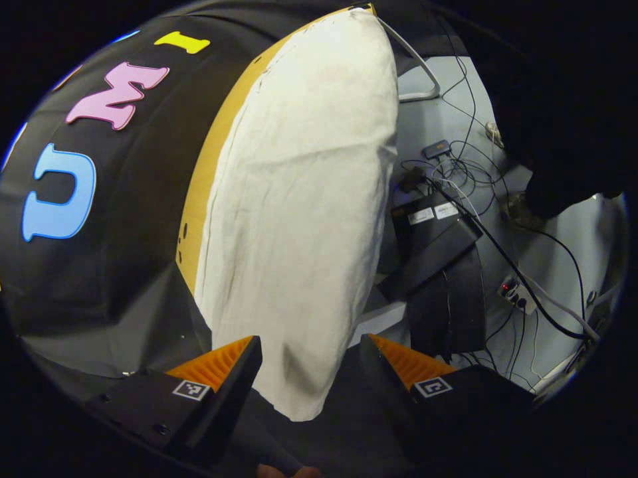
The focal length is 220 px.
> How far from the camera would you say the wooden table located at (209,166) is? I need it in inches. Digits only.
19
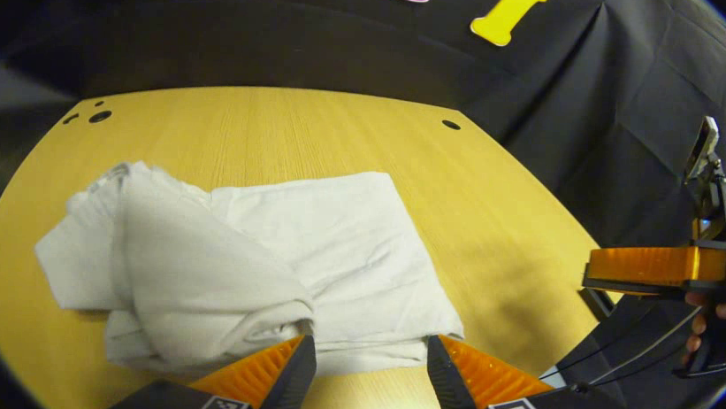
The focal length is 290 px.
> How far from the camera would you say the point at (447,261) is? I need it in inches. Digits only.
13
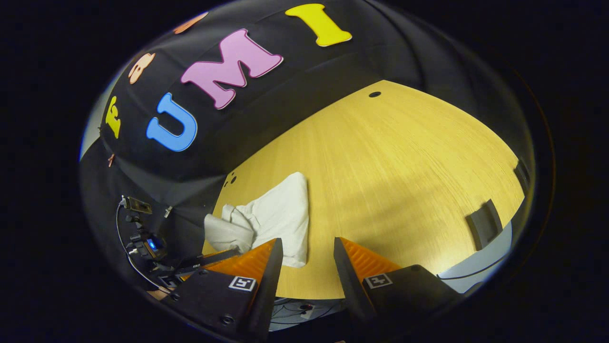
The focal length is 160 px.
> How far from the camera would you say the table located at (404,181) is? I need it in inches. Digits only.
9
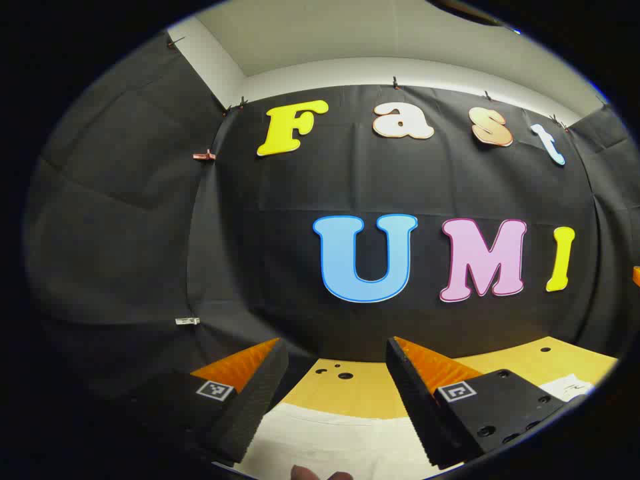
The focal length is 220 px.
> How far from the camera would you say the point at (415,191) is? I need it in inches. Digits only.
22
